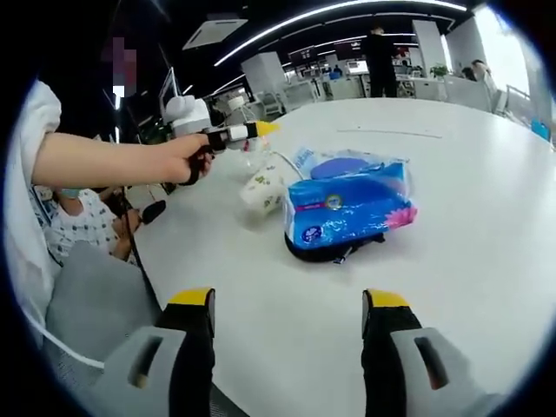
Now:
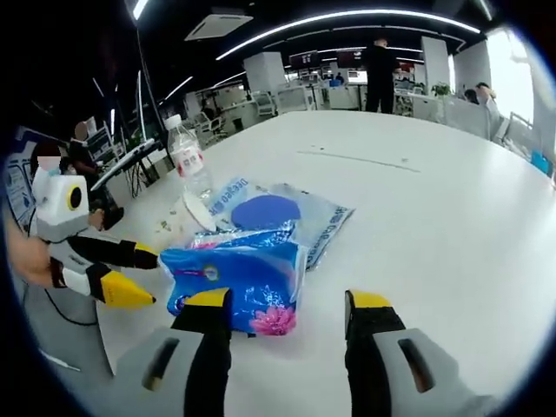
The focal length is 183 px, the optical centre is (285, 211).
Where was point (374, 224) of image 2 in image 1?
[424, 169]
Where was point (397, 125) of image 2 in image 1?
[411, 104]
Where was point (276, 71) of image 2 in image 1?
[275, 70]
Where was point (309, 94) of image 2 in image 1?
[314, 88]
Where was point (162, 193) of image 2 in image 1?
[208, 180]
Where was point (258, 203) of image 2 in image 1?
[331, 164]
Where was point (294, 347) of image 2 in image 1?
[411, 248]
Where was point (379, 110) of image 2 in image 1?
[384, 97]
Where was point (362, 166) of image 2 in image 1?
[398, 136]
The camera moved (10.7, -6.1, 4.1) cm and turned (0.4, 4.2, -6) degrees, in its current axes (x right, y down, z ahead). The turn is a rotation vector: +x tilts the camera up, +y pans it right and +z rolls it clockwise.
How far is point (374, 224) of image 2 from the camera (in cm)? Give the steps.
Match in image 1: (424, 169)
Lens distortion: too large to triangulate
Estimated depth ~ 21.1 cm
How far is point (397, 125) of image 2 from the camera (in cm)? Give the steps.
Match in image 1: (411, 104)
Lens distortion: too large to triangulate
Estimated depth ~ 53.8 cm
